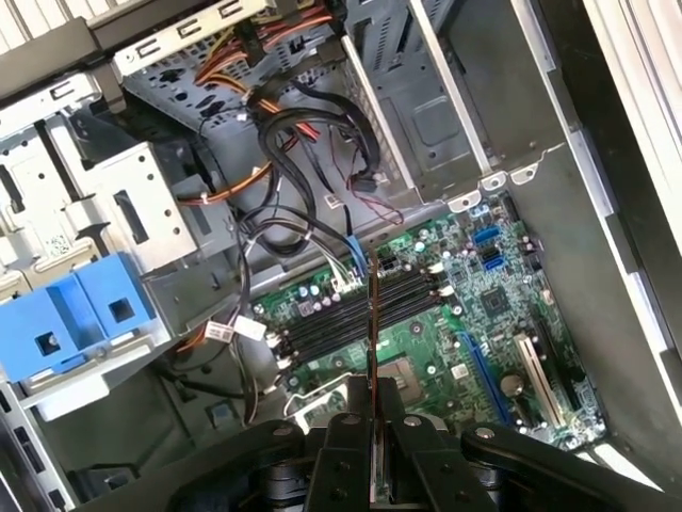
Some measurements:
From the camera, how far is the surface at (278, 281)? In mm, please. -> The depth is 373 mm.
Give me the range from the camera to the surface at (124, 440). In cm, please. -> I'd estimate 29.9 cm.
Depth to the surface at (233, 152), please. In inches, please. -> That's 14.4 in.
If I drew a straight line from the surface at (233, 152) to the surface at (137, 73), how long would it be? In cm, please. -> The distance is about 14.6 cm.
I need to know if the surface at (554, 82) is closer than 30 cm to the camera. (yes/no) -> yes
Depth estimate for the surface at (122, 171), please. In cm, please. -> It's about 21.3 cm away.
